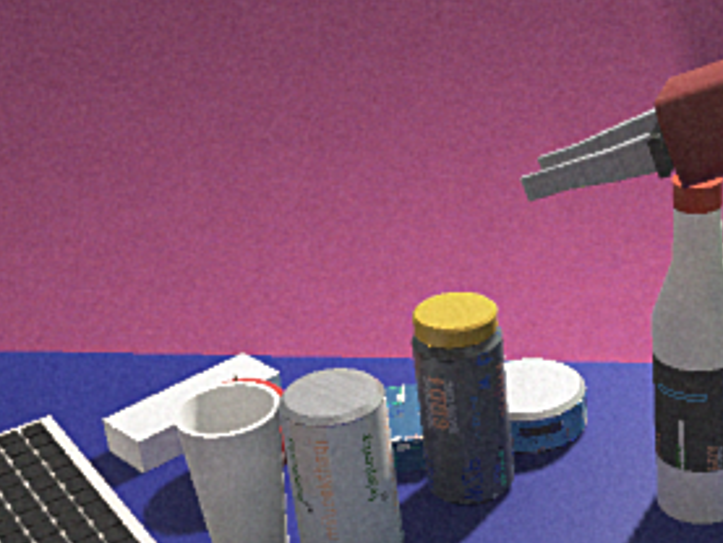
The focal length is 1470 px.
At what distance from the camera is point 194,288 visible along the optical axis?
2.980 meters

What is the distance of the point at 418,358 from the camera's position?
3.126 ft

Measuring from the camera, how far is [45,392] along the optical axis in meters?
1.208

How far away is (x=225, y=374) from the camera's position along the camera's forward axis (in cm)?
114.2

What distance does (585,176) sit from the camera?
0.745 meters
